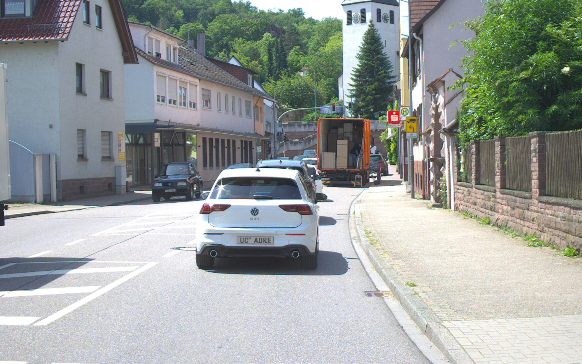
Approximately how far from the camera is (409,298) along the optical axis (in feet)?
36.8

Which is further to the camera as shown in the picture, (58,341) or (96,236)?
(96,236)

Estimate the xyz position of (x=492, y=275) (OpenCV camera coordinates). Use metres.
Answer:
(2.59, 1.23, 13.20)

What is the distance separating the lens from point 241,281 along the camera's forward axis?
13.5m

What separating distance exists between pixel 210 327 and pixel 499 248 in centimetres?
805

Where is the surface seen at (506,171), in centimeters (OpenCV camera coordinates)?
(442, -13, 2104)

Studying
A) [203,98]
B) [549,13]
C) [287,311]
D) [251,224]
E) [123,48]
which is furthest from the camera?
[203,98]

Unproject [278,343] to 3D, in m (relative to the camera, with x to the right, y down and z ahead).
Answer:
(-0.09, 1.39, 8.77)

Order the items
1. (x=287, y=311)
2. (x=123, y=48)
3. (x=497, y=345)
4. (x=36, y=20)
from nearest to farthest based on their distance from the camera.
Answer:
(x=497, y=345), (x=287, y=311), (x=36, y=20), (x=123, y=48)

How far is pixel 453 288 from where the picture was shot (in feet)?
39.0

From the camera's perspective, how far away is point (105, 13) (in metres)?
48.3

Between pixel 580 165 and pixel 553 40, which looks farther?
pixel 553 40

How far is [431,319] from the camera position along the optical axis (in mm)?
9647

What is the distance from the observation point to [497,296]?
11197 millimetres

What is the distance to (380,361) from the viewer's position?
8.08 metres

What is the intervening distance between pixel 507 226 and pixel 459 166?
8.82 metres

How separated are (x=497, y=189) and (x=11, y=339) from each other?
14.8m

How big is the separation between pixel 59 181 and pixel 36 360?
35923mm

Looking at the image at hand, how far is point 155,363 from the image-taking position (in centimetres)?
789

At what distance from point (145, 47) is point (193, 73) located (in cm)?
1095

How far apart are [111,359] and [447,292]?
473 cm

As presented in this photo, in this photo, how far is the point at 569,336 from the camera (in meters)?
8.53

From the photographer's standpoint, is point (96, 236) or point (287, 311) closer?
point (287, 311)
